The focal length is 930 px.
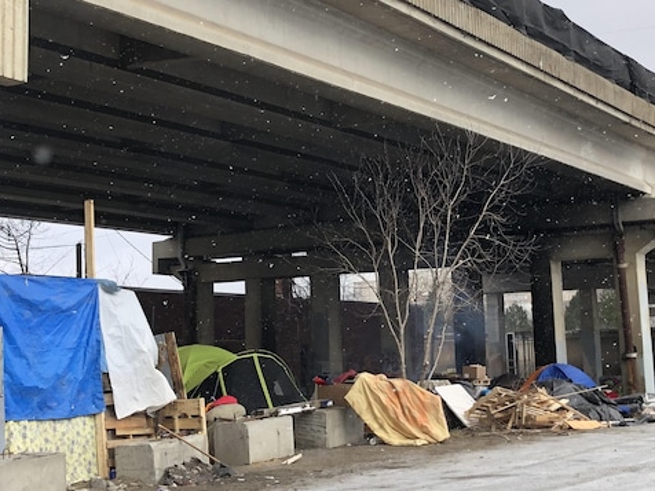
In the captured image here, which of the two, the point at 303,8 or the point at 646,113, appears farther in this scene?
the point at 646,113

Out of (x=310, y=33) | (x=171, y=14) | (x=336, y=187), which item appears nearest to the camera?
(x=171, y=14)

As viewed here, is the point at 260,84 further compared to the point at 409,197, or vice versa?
the point at 409,197

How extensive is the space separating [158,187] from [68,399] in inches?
683

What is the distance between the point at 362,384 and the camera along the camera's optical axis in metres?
17.9

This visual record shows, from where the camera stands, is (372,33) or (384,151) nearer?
(372,33)

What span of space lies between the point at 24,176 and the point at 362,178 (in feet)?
31.0

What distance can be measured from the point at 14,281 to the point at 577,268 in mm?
40730

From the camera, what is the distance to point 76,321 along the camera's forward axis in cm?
1305

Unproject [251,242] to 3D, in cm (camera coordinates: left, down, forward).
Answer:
(298, -11, 3658)

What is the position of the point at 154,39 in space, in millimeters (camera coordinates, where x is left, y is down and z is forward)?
(2408, -2880, 13130)

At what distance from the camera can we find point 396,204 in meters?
24.4

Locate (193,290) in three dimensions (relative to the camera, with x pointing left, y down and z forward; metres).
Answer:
(5.78, 1.96, 40.48)

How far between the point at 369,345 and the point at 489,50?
4532 cm

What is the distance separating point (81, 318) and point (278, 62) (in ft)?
15.6

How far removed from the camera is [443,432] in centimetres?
1823

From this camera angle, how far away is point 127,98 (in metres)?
19.0

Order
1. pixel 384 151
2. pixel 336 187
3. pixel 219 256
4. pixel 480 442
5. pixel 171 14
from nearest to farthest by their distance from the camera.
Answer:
pixel 171 14, pixel 480 442, pixel 384 151, pixel 336 187, pixel 219 256

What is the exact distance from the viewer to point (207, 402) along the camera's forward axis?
19.9 m

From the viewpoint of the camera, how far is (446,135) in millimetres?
20661

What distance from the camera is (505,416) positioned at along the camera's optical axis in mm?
19905

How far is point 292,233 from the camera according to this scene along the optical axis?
3515 cm

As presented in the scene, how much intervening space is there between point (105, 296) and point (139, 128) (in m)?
8.85
